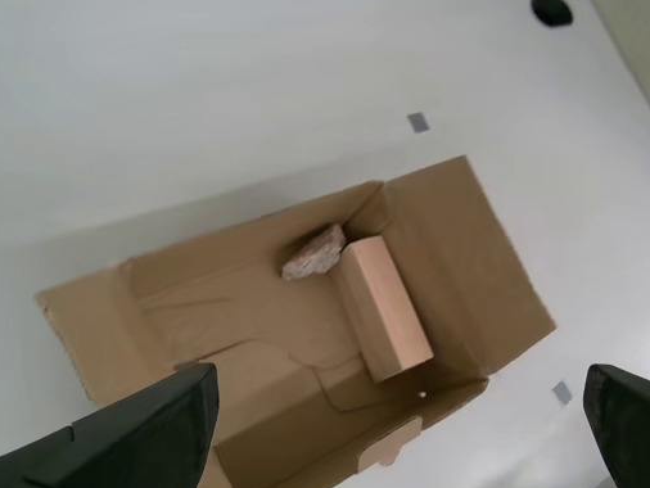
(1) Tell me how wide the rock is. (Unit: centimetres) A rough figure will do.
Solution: 3
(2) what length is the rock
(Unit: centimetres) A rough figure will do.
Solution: 7
